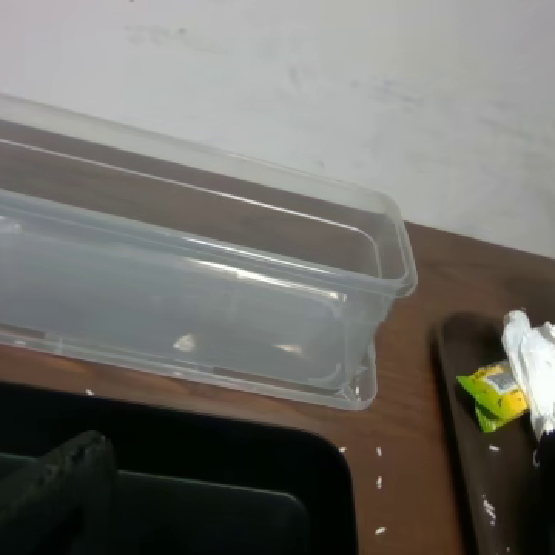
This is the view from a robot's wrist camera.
Input: Report fingertip-to-white tissue paper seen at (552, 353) range. (in millimetres) Answer in JSON.
Output: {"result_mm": 321}
